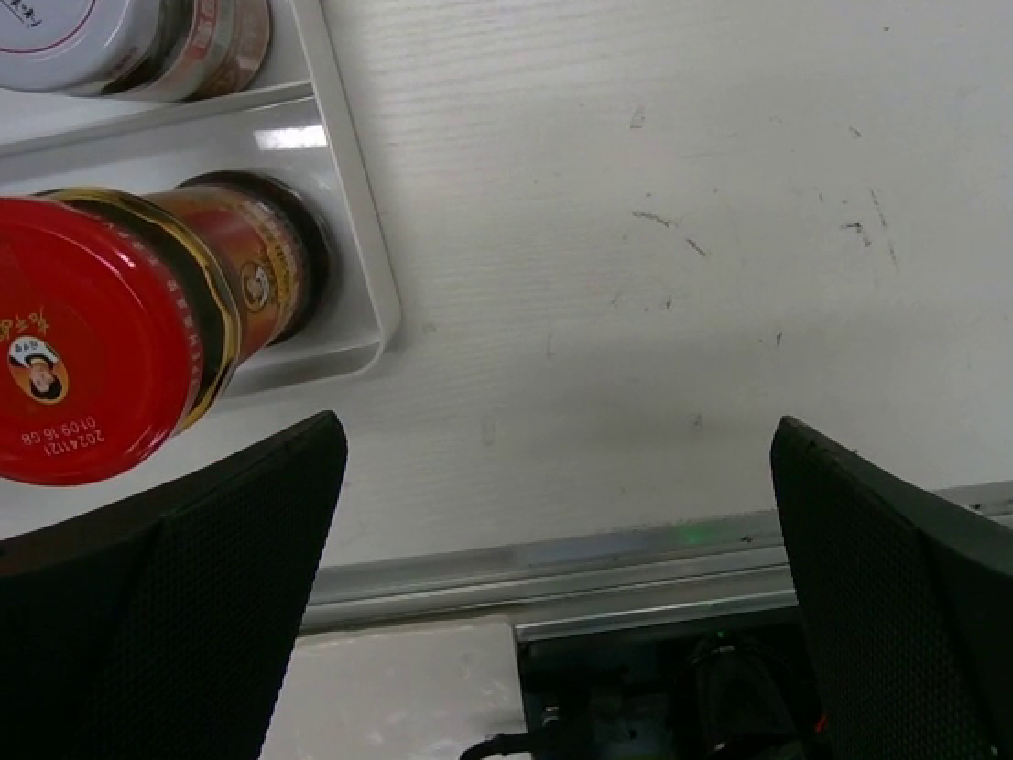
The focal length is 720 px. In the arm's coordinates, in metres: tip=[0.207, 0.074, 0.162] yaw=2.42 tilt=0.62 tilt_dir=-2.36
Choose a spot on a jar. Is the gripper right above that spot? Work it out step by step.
Jar: at (129, 2)
Where the gripper would land: (556, 293)
Error right in the image ≈ -0.103 m
Error up in the image ≈ 0.092 m
Image right, in the arm's axes = (cos(yaw), sin(yaw)) = (cos(2.42), sin(2.42)) = (-0.751, 0.661)
Image up, in the arm's axes = (-sin(yaw), cos(yaw)) = (-0.661, -0.751)
Move = error right · image right + error up · image up = -0.103 · (-0.751, 0.661) + 0.092 · (-0.661, -0.751) = (0.017, -0.137) m
New position = tip + move = (0.207, 0.074) + (0.017, -0.137) = (0.224, -0.063) m
Length of the move = √(0.017² + (-0.137)²) = 0.138 m
Lined up (within 0.02 m)? 0.138 ≥ 0.02, so no
